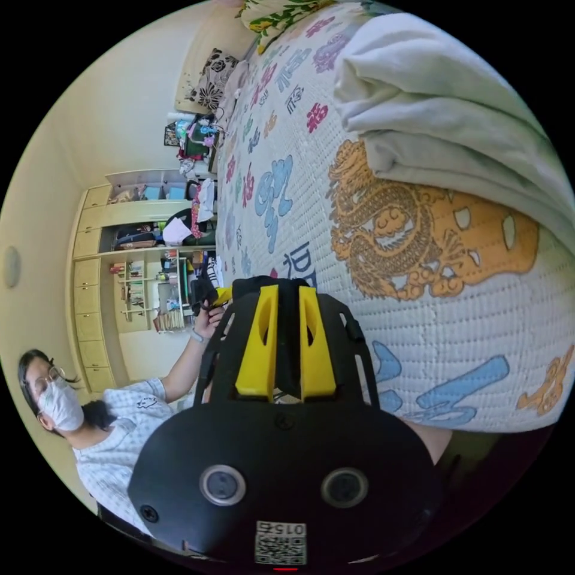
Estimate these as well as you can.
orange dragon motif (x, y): x=413, y=239
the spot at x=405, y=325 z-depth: 9.2 centimeters.
